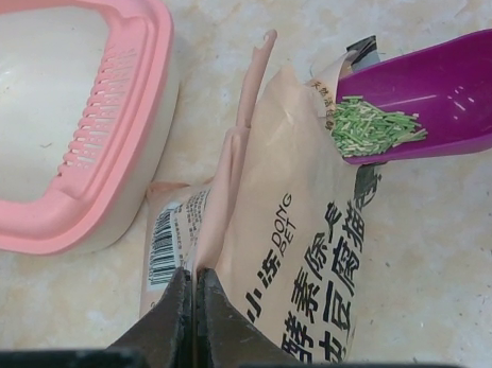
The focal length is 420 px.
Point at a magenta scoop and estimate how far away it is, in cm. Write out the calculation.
Position in the image: (467, 83)
Edge pixels: (431, 47), (444, 155)
Span in pixels = √((444 − 431)² + (155 − 47)²) = 109 px
Physical span ≈ 5.9 cm
Distance = focal length × physical span / span in pixels = 420 × 5.9 / 109 = 22.7 cm
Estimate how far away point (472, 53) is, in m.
0.211
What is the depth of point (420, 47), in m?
0.367
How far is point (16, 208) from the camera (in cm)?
34.4
